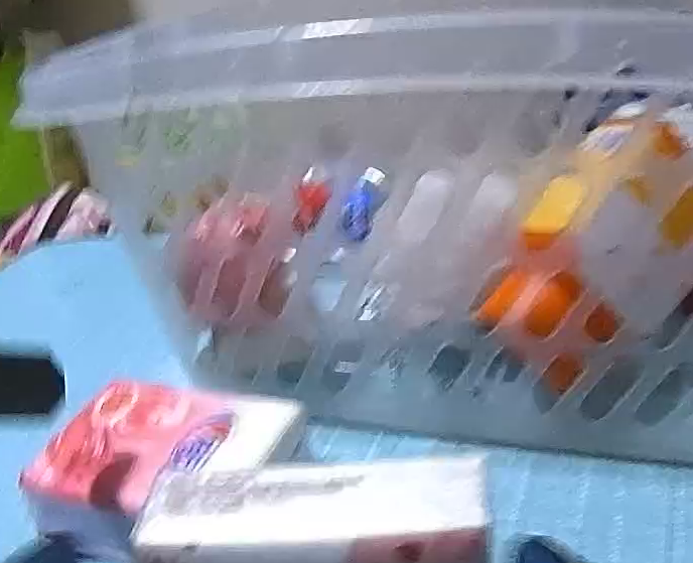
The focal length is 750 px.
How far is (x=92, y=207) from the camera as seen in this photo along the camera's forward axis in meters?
0.996

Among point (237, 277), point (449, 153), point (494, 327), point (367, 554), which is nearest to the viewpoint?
point (367, 554)

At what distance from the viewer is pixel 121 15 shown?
113.4 centimetres

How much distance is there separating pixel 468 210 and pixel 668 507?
0.098m

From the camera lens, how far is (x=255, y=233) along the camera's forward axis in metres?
0.214

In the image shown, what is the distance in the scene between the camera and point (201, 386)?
0.265 metres

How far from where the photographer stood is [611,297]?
7.26 inches

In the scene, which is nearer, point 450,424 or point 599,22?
point 599,22

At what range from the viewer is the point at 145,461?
0.632 feet

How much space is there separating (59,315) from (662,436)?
10.93 inches

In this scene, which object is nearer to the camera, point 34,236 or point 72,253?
point 72,253

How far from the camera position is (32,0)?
3.821 feet

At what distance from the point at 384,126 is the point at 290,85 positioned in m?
0.024

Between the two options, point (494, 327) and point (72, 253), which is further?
point (72, 253)

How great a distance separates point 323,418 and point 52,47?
1.061 meters

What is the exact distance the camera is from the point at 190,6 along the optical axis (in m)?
1.082

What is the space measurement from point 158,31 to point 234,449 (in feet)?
0.582

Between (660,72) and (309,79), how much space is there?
0.077 m

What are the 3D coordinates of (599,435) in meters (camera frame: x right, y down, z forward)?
(0.075, 0.044, 0.208)

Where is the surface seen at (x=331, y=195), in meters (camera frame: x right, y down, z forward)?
(-0.004, -0.022, 0.196)

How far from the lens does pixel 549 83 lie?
14.8 cm

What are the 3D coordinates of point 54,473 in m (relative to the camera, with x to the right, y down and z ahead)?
(-0.082, 0.053, 0.195)

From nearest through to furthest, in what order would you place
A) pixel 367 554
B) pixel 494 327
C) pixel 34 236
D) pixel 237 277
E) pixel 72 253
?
pixel 367 554 → pixel 494 327 → pixel 237 277 → pixel 72 253 → pixel 34 236
